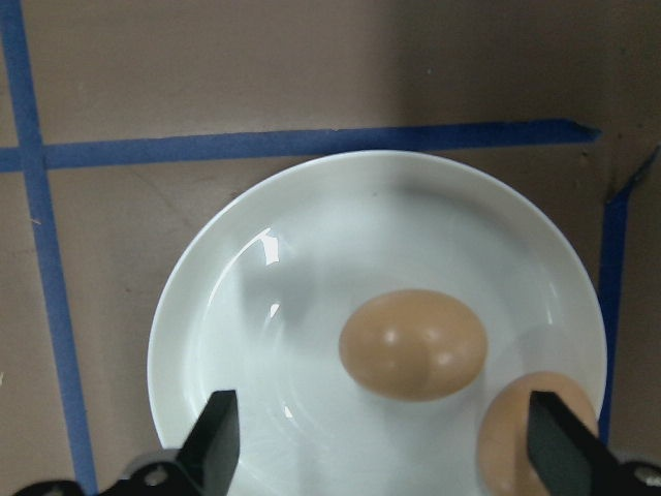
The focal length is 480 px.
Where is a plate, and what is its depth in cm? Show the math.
Location: (259, 259)
Opposite edges: (153, 323), (602, 323)
Size in pixels = 602 - 153 = 449 px
Real size ~ 17.9 cm
Distance from the camera = focal length * real size / size in pixels = 480 * 17.9 / 449 = 19.1 cm
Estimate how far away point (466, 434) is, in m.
0.211
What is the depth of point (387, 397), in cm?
20.3
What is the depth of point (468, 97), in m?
0.192
